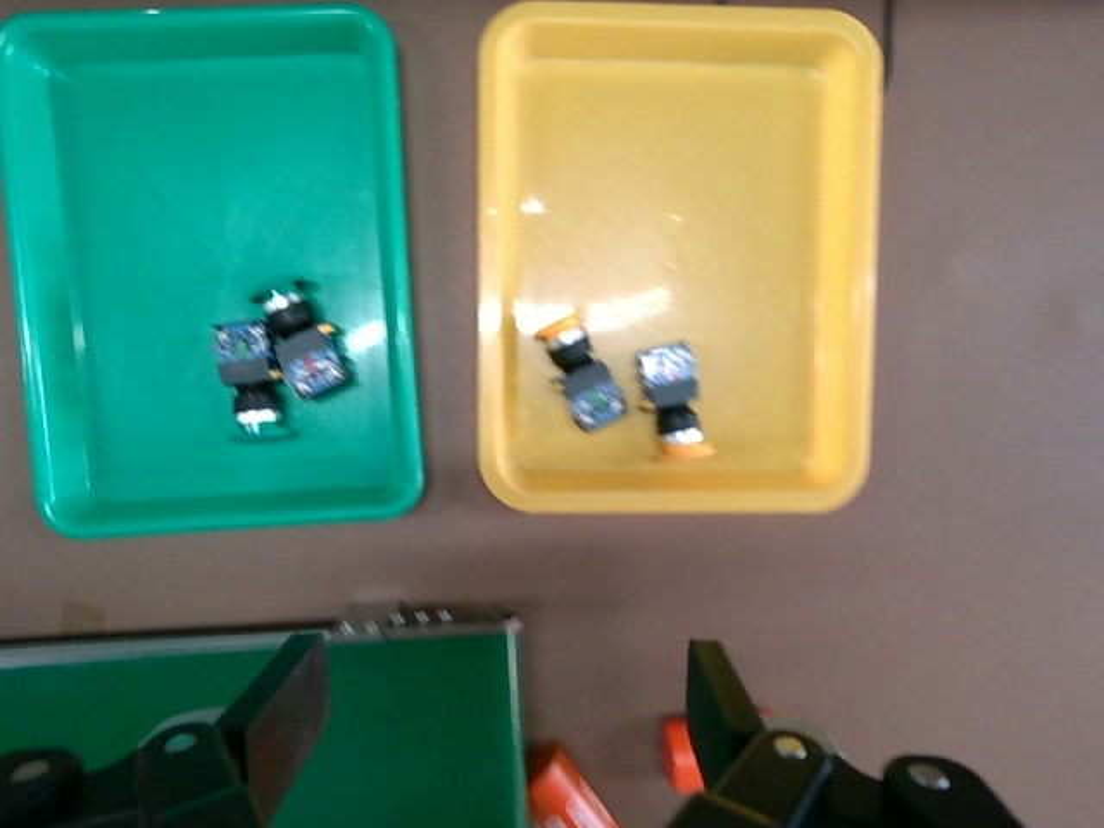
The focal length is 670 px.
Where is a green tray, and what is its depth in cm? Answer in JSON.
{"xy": [204, 156], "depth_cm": 45.1}
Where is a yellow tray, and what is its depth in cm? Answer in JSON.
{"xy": [680, 154], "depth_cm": 46.5}
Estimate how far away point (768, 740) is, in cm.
10.9
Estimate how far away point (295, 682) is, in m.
0.134
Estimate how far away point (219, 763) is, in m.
0.104
